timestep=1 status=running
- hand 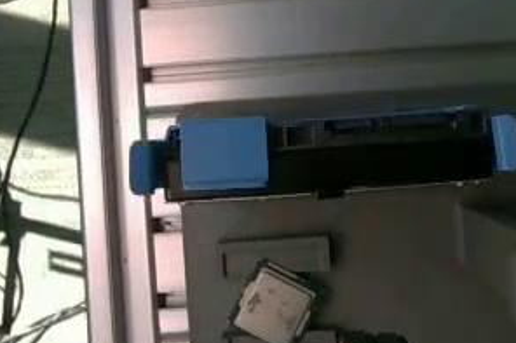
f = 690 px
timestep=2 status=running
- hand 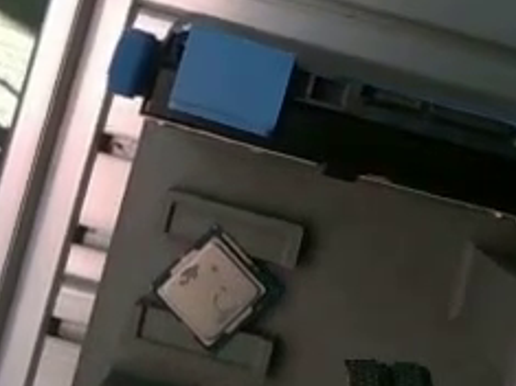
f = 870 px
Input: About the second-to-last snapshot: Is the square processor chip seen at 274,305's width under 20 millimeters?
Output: no
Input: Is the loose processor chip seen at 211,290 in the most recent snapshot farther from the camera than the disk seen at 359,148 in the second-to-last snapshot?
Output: yes
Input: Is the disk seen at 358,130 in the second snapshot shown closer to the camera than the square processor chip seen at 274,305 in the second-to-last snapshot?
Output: yes
